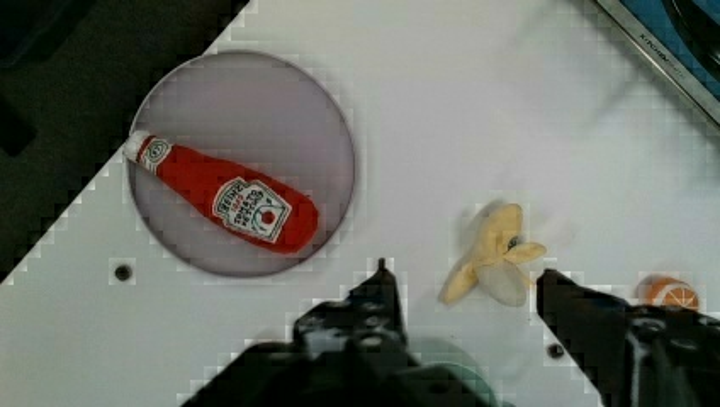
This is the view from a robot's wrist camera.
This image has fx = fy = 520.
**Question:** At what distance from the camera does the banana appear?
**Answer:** 57.4 centimetres

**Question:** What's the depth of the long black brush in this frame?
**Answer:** not in the image

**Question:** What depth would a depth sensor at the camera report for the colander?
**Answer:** colander not visible

